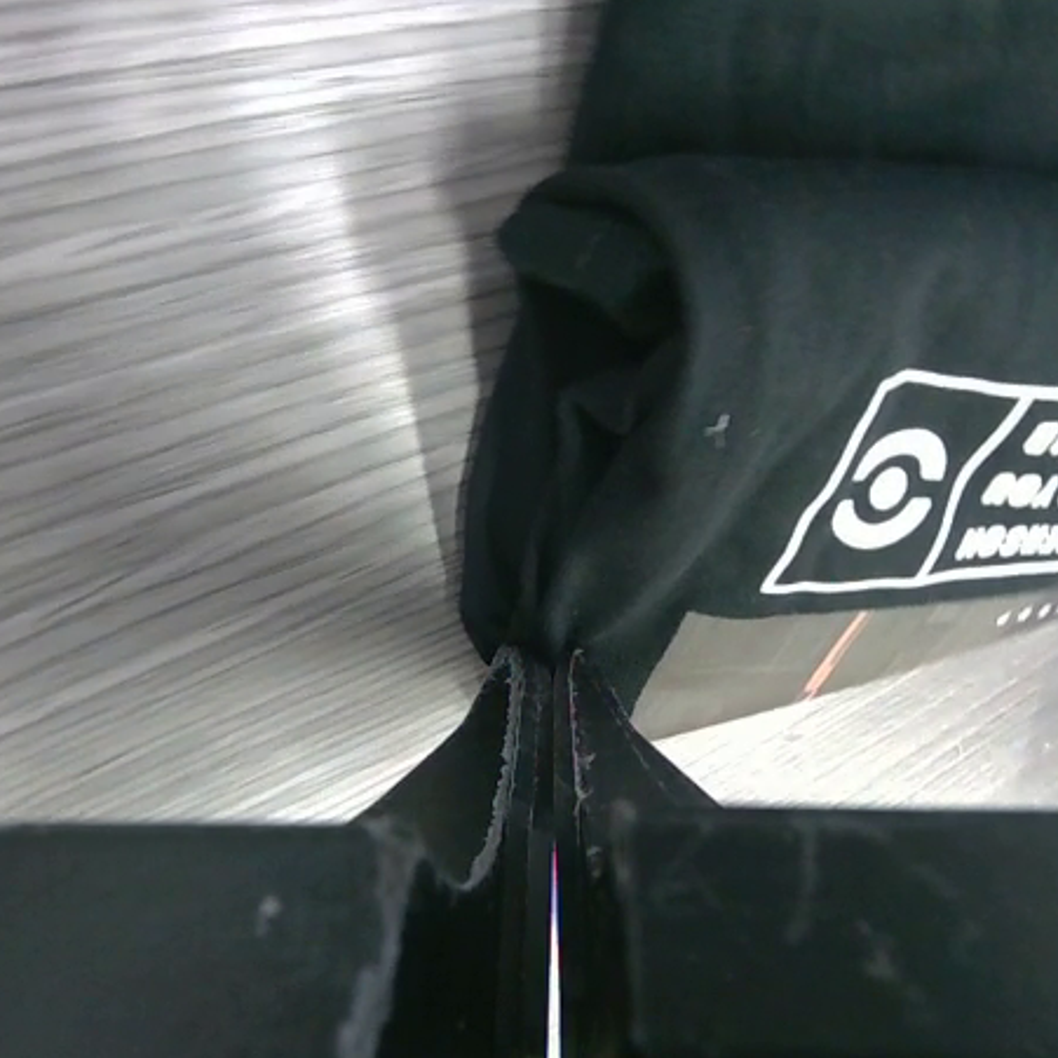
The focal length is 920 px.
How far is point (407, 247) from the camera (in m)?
0.11
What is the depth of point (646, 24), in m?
0.12
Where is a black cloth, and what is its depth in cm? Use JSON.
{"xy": [742, 428], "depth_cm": 12.2}
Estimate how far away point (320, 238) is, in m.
0.11
